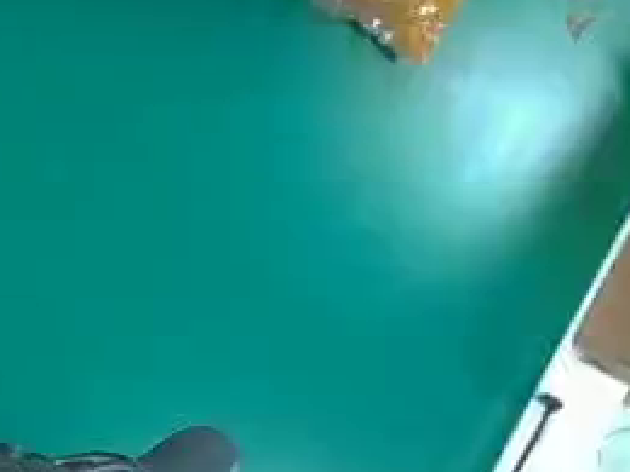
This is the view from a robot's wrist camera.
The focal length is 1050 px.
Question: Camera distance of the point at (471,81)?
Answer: Roughly 23.0 in.

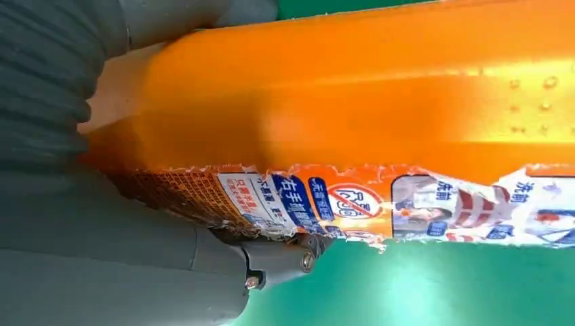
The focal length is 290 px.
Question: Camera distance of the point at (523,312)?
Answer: Roughly 6.4 in.

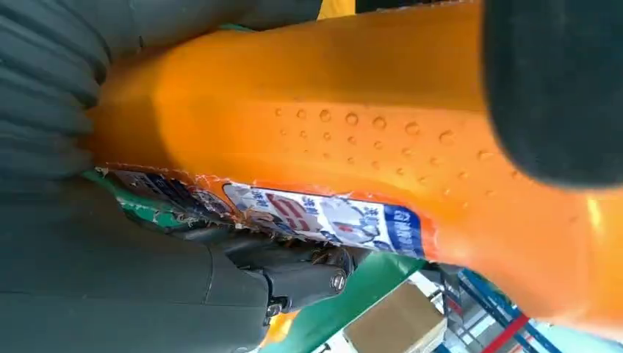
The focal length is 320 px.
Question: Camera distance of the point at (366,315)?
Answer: Roughly 30.2 in.

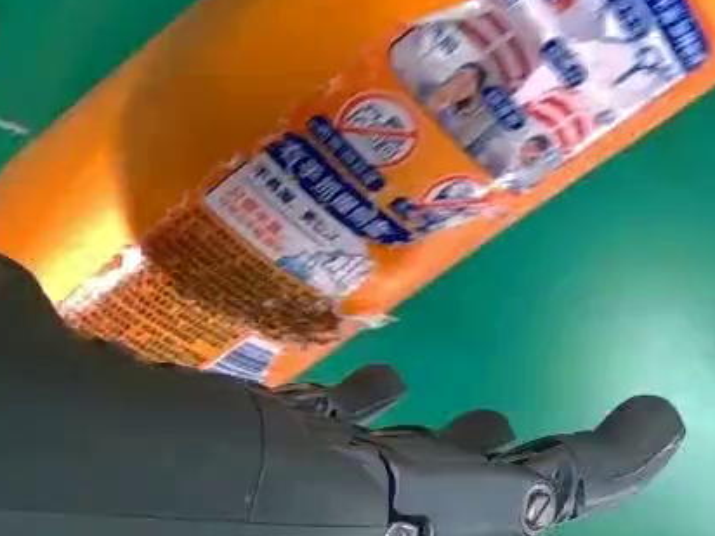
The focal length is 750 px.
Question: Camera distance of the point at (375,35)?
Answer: Roughly 5.2 in.

